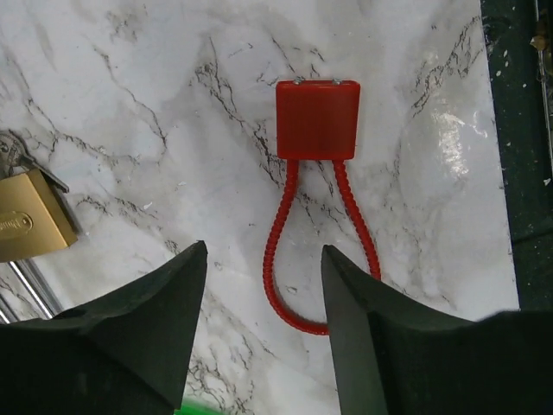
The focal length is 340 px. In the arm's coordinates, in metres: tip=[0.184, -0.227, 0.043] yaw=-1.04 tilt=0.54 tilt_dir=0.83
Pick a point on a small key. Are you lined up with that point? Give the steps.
Small key: at (14, 153)
Where the gripper would land: (274, 231)
Error right in the picture ≈ -0.144 m
Error up in the picture ≈ 0.036 m
Picture right, in the arm's axes = (cos(yaw), sin(yaw)) = (cos(-1.04), sin(-1.04)) = (0.506, -0.862)
Picture up, in the arm's axes = (-sin(yaw), cos(yaw)) = (0.862, 0.506)
Move = error right * picture right + error up * picture up = -0.144 * (0.506, -0.862) + 0.036 * (0.862, 0.506) = (-0.042, 0.142) m
Target = tip + move = (0.184, -0.227) + (-0.042, 0.142) = (0.142, -0.085) m
Distance to move = sqrt((-0.042)^2 + 0.142^2) = 0.148 m
Lined up (within 0.02 m)? 0.148 >= 0.02, so no
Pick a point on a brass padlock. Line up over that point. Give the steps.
Brass padlock: at (35, 226)
Where the gripper would land: (274, 231)
Error right in the picture ≈ -0.132 m
Error up in the picture ≈ -0.003 m
Picture right, in the arm's axes = (cos(yaw), sin(yaw)) = (cos(-1.04), sin(-1.04)) = (0.506, -0.862)
Picture up, in the arm's axes = (-sin(yaw), cos(yaw)) = (0.862, 0.506)
Move = error right * picture right + error up * picture up = -0.132 * (0.506, -0.862) + (-0.003) * (0.862, 0.506) = (-0.069, 0.112) m
Target = tip + move = (0.184, -0.227) + (-0.069, 0.112) = (0.115, -0.115) m
Distance to move = sqrt((-0.069)^2 + 0.112^2) = 0.132 m
Lined up before moving (within 0.02 m)? 0.132 >= 0.02, so no
